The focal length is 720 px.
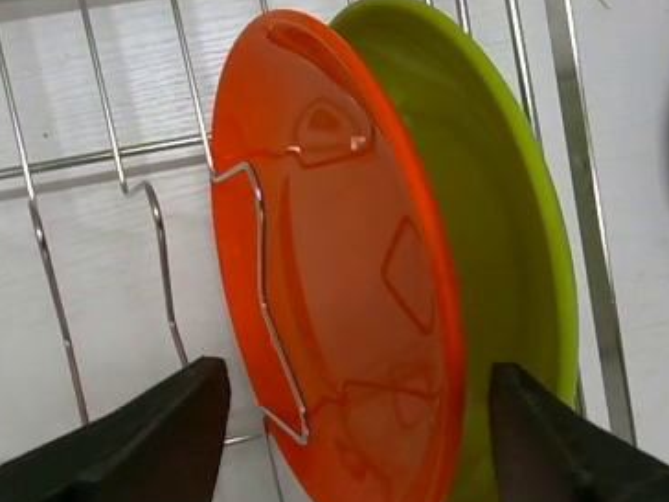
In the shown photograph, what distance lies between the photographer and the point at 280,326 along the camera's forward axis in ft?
0.827

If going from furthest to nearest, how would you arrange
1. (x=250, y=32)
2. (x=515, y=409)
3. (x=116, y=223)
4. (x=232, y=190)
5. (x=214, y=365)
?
1. (x=116, y=223)
2. (x=232, y=190)
3. (x=250, y=32)
4. (x=214, y=365)
5. (x=515, y=409)

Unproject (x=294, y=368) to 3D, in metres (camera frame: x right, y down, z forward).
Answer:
(-0.013, 0.040, 0.246)

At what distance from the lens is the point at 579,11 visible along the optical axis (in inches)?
11.48

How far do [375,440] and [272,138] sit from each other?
96 millimetres

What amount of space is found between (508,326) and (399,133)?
5.1cm

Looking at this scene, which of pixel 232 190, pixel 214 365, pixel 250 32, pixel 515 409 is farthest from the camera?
pixel 232 190

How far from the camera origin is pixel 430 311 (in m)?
0.159

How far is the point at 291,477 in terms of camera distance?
291 millimetres

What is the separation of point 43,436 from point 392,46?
0.669 ft

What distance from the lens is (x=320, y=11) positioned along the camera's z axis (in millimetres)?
285

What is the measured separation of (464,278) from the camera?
0.174m

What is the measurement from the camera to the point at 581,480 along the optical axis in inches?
3.14

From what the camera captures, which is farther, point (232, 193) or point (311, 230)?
point (232, 193)

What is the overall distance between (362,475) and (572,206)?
0.154 metres

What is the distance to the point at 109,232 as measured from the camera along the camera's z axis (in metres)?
0.284

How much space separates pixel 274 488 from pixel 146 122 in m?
0.154

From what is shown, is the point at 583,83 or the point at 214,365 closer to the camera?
the point at 214,365

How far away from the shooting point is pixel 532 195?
0.148m

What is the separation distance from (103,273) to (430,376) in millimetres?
164

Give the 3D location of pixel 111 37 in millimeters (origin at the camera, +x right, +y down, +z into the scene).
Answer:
(-83, -79, 280)

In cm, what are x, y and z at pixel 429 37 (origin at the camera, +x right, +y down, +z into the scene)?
(2.3, -5.1, 17.4)

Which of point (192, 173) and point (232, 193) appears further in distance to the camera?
point (192, 173)
